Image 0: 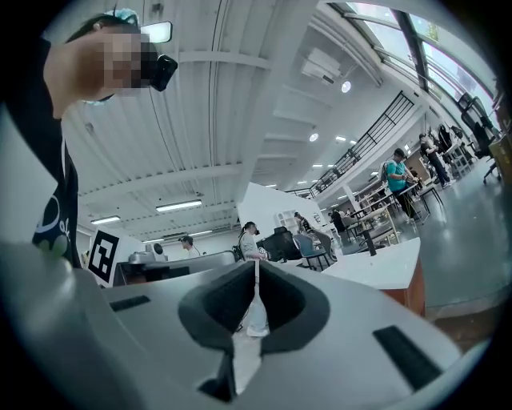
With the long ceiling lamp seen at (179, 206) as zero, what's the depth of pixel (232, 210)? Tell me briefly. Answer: About 6.5 feet further away.
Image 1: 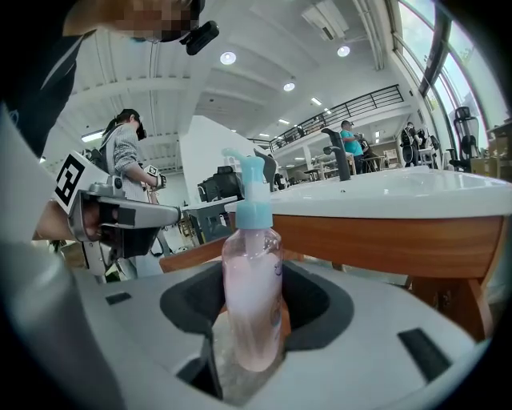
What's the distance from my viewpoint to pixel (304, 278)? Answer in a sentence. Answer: I'd estimate 0.2 feet.
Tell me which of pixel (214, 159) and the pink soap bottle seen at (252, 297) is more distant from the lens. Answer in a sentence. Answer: That's pixel (214, 159).
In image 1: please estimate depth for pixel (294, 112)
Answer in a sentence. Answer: Its depth is about 18.3 feet.
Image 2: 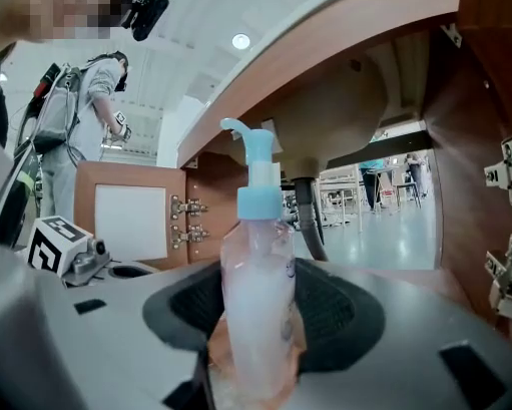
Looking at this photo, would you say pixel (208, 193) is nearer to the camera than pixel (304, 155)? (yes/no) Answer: no
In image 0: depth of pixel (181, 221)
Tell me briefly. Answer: 13.5 feet from the camera.
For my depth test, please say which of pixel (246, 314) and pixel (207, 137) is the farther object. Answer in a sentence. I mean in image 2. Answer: Pixel (207, 137) is further.
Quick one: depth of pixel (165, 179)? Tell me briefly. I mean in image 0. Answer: Roughly 6.4 feet.
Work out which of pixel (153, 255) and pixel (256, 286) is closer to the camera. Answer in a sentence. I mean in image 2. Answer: It looks like pixel (256, 286) is nearer.
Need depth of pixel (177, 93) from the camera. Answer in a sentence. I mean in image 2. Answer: The depth is 7.0 feet.
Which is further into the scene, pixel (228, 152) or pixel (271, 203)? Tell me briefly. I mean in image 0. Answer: Pixel (271, 203), by depth.
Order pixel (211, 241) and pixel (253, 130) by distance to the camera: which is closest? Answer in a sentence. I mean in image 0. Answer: The closer one is pixel (253, 130).
